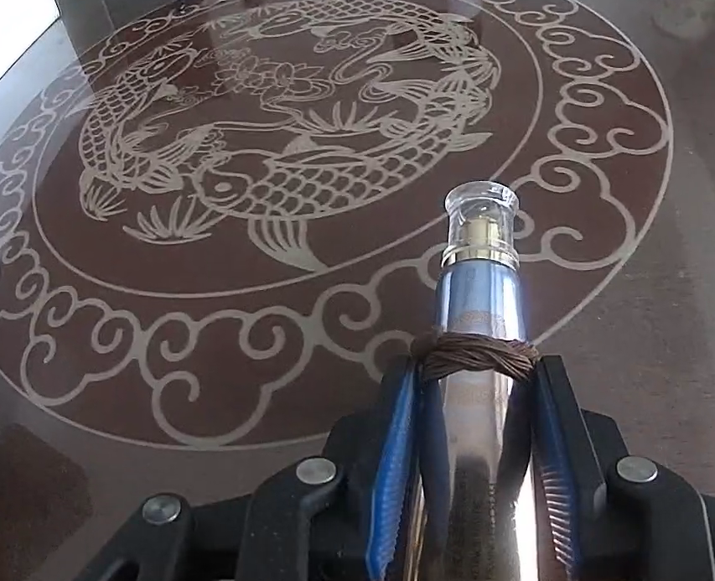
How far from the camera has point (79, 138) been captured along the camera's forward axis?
24.0cm

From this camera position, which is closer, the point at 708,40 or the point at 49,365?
the point at 49,365

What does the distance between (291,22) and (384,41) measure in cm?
6.7

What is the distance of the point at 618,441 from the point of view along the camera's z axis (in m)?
0.08

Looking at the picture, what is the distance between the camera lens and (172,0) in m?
0.34

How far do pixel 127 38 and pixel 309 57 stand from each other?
0.16 metres

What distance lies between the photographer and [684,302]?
132mm

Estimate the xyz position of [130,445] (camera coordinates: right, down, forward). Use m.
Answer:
(-0.070, 0.047, 0.140)

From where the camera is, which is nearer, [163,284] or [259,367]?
[259,367]

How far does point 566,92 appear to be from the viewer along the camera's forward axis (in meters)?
0.20

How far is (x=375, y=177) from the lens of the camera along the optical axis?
7.20 inches

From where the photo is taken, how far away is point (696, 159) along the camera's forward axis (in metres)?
0.16

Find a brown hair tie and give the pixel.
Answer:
[473, 355]

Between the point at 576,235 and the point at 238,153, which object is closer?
the point at 576,235

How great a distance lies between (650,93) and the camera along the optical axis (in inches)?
7.38

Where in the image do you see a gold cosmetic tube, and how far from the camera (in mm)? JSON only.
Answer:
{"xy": [473, 504], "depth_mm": 94}

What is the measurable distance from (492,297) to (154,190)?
14.9cm

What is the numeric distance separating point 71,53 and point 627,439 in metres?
0.41

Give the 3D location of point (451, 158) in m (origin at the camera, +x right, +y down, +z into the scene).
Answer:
(0.034, -0.048, 0.182)
